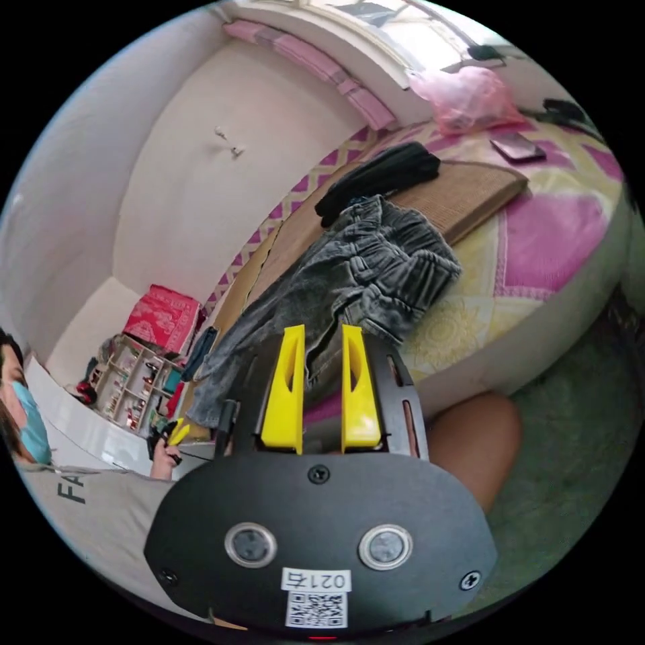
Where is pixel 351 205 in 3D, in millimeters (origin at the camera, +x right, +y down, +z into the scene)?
(73, -338, 471)

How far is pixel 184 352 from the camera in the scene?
224.8 cm

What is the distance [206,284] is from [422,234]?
294.3cm

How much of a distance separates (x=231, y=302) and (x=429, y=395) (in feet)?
4.897

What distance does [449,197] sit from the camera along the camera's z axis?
260mm

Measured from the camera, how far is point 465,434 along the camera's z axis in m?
0.252

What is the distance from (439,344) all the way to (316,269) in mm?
238

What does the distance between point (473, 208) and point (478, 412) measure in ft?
1.117

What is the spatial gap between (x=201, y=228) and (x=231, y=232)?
416mm

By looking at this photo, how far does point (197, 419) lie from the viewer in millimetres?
574

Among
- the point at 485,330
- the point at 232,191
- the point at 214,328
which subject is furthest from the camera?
the point at 232,191

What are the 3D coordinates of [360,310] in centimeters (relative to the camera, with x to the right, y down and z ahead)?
(4.1, -1.9, 21.7)

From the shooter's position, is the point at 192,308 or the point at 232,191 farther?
the point at 192,308

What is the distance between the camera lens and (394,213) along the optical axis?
34.2 cm

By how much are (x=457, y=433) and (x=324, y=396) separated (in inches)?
10.42

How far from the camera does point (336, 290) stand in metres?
0.285

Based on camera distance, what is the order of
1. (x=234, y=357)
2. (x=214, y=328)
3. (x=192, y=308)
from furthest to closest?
(x=192, y=308) > (x=214, y=328) > (x=234, y=357)

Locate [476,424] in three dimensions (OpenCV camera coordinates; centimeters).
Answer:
(27.0, 17.6, 24.6)

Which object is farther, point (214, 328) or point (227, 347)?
point (214, 328)

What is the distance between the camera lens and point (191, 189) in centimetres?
149.4

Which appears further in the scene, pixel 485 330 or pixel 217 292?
pixel 217 292

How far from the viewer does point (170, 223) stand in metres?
1.711

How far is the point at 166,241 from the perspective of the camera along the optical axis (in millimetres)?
1861
